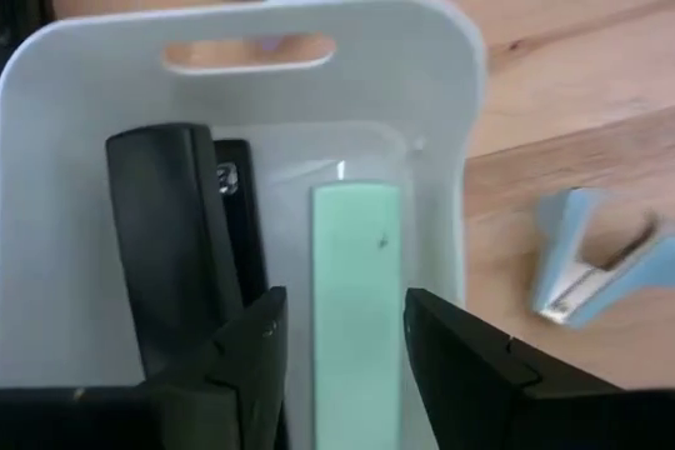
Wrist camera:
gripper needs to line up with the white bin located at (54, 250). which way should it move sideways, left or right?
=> left
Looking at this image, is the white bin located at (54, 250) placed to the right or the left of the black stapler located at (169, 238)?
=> left
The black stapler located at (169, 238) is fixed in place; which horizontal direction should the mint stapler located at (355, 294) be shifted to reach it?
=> left
